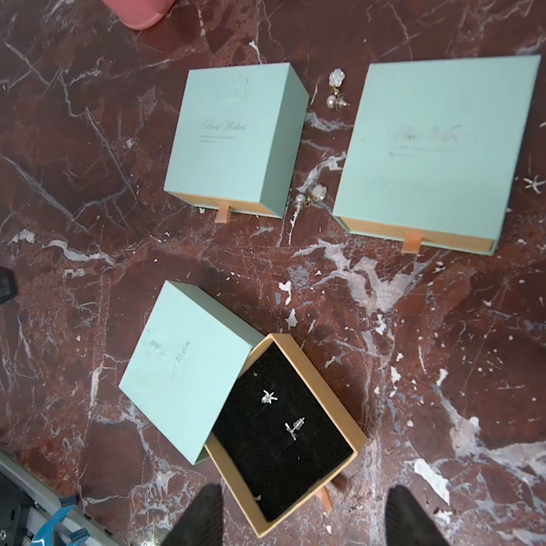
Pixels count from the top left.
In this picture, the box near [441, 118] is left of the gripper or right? right
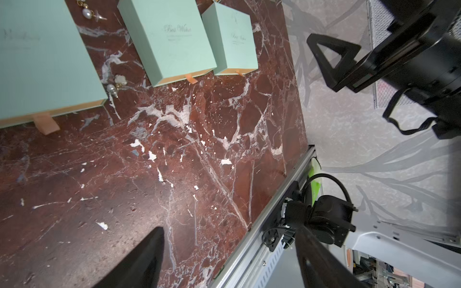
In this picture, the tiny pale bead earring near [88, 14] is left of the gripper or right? left
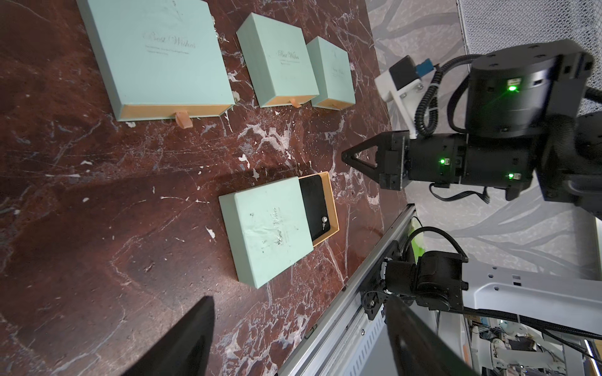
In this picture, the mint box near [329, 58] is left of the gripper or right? right
